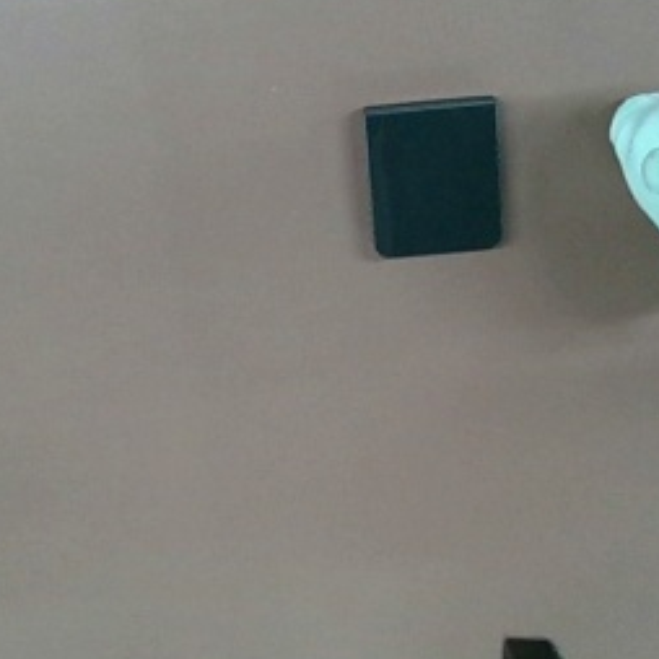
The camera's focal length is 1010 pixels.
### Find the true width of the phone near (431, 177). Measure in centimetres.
7 cm

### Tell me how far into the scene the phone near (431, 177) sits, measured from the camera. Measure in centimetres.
55 cm

